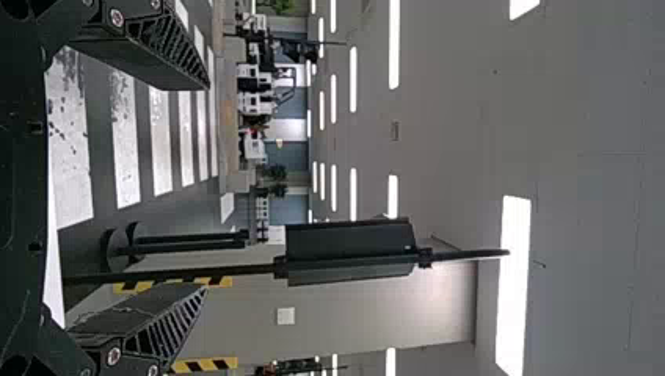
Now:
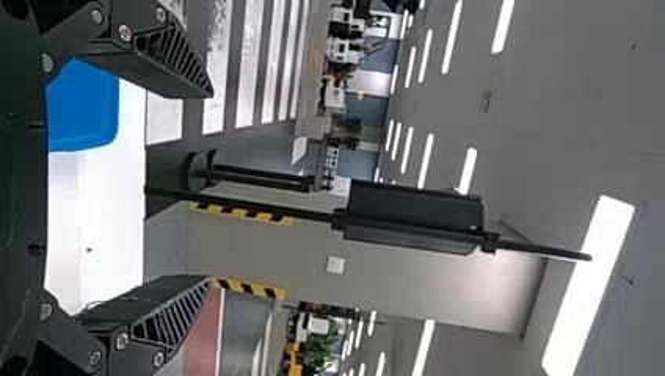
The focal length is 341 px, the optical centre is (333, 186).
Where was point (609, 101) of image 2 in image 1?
[490, 117]
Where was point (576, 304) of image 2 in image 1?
[509, 297]
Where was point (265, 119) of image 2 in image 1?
[186, 182]
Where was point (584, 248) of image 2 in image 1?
[502, 244]
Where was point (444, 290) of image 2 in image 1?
[396, 315]
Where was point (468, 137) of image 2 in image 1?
[387, 165]
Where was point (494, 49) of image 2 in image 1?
[391, 85]
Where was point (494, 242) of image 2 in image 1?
[429, 256]
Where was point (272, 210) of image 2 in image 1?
[208, 273]
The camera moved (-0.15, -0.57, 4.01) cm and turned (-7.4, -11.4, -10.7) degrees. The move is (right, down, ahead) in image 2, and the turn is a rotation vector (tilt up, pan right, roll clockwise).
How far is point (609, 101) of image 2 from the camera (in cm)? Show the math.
Match in image 1: (490, 117)
Lens distortion: small
Corrected for the turn = (490, 117) rotated by (7.4, 11.4, 10.7) degrees = (606, 100)
Shift in x = 606 - 609 = -3 px, too small to triangulate
Estimated depth ≈ 207.4 cm
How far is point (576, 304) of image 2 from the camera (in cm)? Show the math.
Match in image 1: (509, 297)
Lens distortion: small
Corrected for the turn = (509, 297) rotated by (7.4, 11.4, 10.7) degrees = (572, 300)
Shift in x = 572 - 576 = -4 px, too small to triangulate
Estimated depth ≈ 205.3 cm
